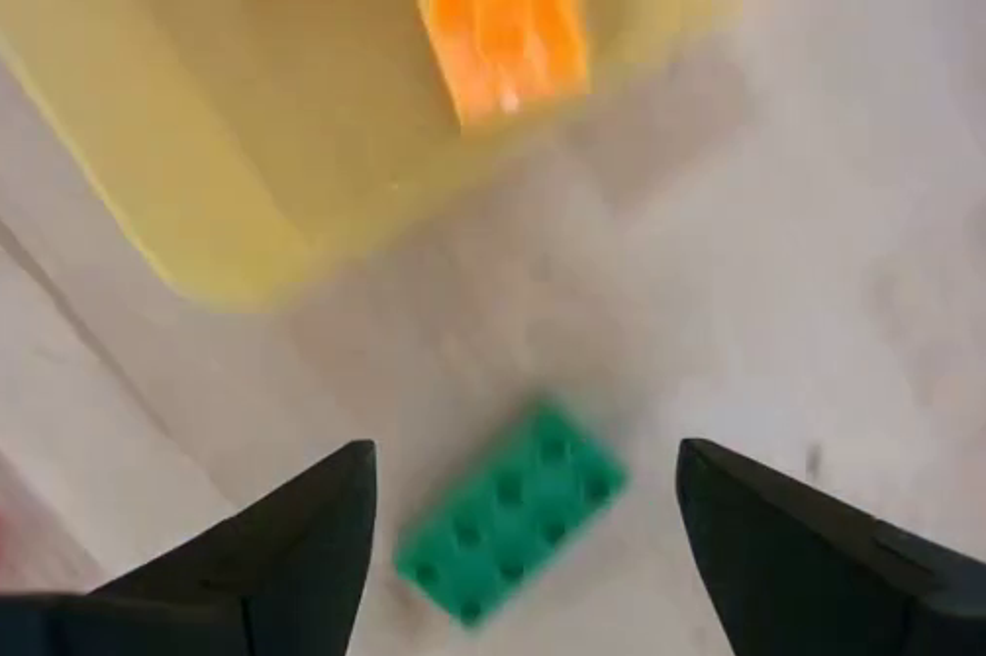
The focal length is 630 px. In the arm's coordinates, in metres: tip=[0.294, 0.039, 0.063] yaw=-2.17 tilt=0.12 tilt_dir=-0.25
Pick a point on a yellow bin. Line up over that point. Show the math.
Yellow bin: at (249, 114)
Where the gripper would land: (512, 366)
Gap right in the image ≈ -0.067 m
Gap up in the image ≈ 0.064 m
Image right, in the arm's axes = (cos(yaw), sin(yaw)) = (cos(-2.17), sin(-2.17)) = (-0.564, -0.826)
Image up, in the arm's axes = (-sin(yaw), cos(yaw)) = (0.826, -0.564)
Move = gap right * image right + gap up * image up = -0.067 * (-0.564, -0.826) + 0.064 * (0.826, -0.564) = (0.091, 0.019) m
Goal = tip + move = (0.294, 0.039) + (0.091, 0.019) = (0.385, 0.058) m
Distance to move = sqrt(0.091^2 + 0.019^2) = 0.093 m
Lined up before the move (within 0.02 m)? 0.093 >= 0.02, so no
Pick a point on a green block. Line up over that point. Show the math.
Green block: at (545, 478)
Where the gripper would land: (512, 366)
Gap right in the image ≈ 0.009 m
Gap up in the image ≈ -0.027 m
Image right, in the arm's axes = (cos(yaw), sin(yaw)) = (cos(-2.17), sin(-2.17)) = (-0.564, -0.826)
Image up, in the arm's axes = (-sin(yaw), cos(yaw)) = (0.826, -0.564)
Move = gap right * image right + gap up * image up = 0.009 * (-0.564, -0.826) + (-0.027) * (0.826, -0.564) = (-0.027, 0.008) m
Goal = tip + move = (0.294, 0.039) + (-0.027, 0.008) = (0.267, 0.047) m
Distance to move = sqrt((-0.027)^2 + 0.008^2) = 0.028 m
Lined up before the move (within 0.02 m)? 0.028 >= 0.02, so no
